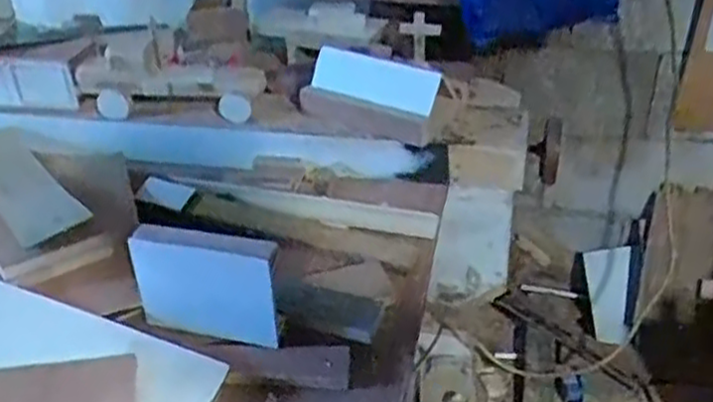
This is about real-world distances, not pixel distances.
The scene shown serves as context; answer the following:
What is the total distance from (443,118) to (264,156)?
27.5 centimetres

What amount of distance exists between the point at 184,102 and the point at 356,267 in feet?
1.411

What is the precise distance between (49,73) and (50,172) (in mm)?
218

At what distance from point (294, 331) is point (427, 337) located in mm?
1050

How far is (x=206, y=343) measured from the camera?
31.01 inches

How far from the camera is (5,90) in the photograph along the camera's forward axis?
1.204 meters

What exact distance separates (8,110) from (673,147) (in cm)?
127.3

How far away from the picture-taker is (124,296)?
805 mm

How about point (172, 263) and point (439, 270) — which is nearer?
point (172, 263)

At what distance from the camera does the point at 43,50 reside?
1.168 metres

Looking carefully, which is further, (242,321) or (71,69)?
(71,69)

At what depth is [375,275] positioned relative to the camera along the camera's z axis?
2.907 ft

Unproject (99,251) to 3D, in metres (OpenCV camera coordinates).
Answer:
(-0.282, 0.056, 0.838)

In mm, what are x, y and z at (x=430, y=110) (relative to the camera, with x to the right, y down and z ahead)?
(101, -123, 1037)

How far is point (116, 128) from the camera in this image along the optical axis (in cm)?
119.6

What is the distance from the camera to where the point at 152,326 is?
80.2 centimetres

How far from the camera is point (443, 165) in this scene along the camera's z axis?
1053mm

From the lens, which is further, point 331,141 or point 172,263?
point 331,141

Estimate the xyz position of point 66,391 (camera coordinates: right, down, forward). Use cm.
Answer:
(-27.6, 18.1, 72.5)

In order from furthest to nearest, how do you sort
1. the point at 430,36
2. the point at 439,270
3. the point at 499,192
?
the point at 430,36
the point at 499,192
the point at 439,270

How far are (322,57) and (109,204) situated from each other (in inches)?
14.15

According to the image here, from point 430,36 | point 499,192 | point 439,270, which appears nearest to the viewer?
point 439,270

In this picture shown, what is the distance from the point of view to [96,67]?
1.161 metres
